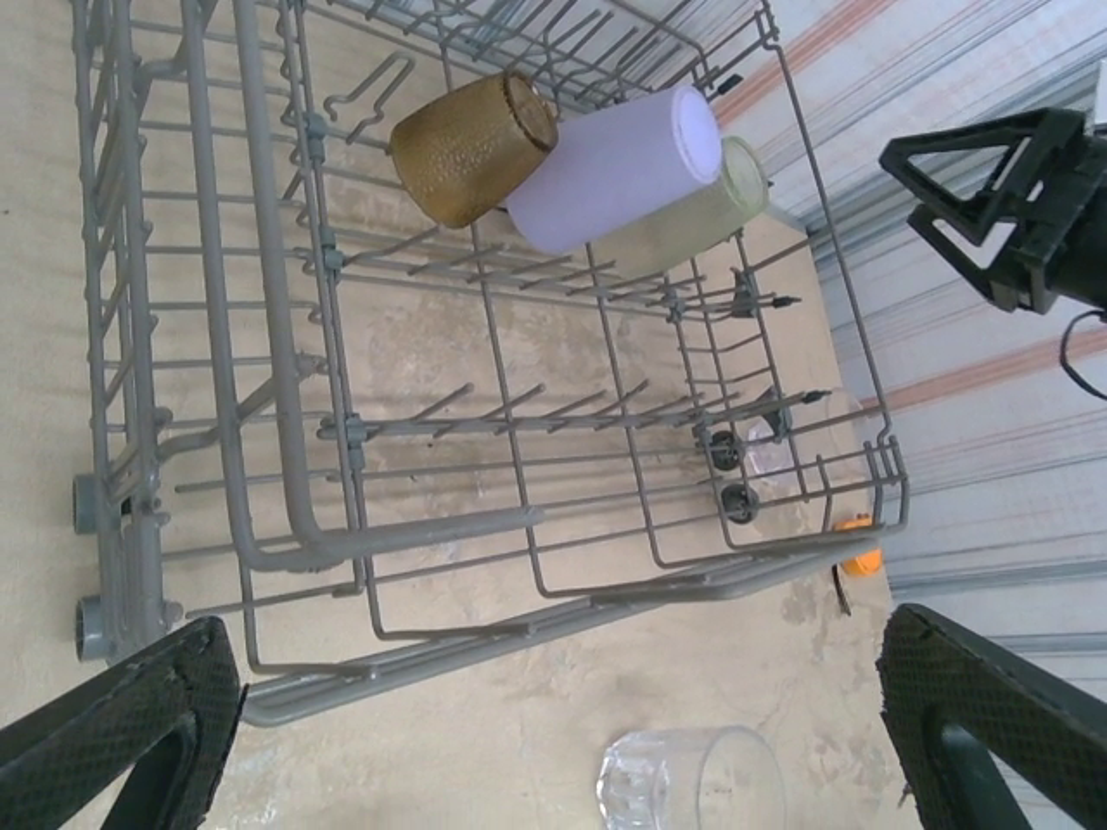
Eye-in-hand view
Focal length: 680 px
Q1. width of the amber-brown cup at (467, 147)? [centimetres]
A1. Approximately 6.3 cm

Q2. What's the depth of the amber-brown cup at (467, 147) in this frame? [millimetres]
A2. Approximately 376 mm

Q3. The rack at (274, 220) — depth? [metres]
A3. Approximately 0.141 m

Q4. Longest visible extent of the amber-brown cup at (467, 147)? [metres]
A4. Approximately 0.094 m

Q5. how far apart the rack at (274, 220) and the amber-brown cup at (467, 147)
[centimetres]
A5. Approximately 25.9 cm

